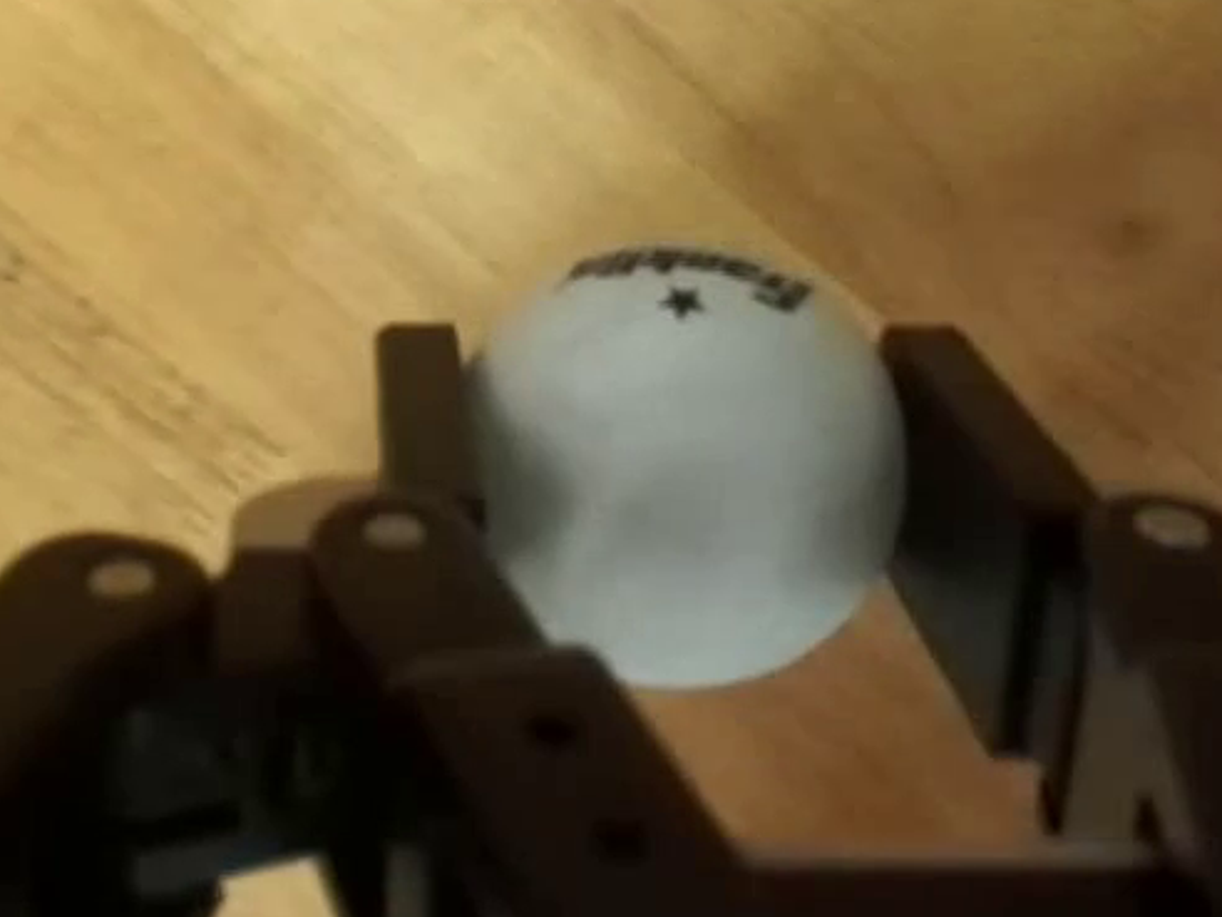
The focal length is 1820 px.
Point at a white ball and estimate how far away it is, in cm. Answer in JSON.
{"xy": [686, 408], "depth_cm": 15.4}
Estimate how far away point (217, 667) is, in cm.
11.8
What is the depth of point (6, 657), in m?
0.110
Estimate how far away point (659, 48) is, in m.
0.272
